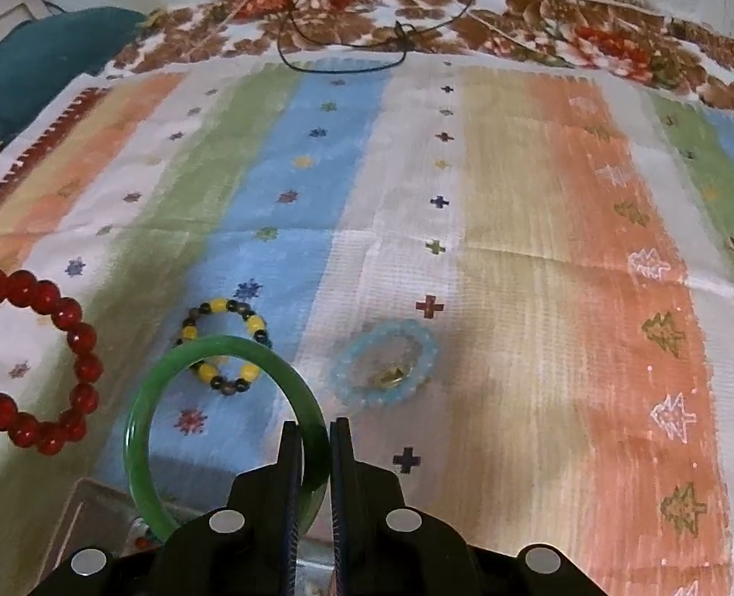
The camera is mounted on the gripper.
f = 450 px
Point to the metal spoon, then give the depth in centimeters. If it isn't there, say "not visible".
not visible
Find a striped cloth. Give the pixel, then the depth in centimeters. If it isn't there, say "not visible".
540,264, 33.3 centimeters
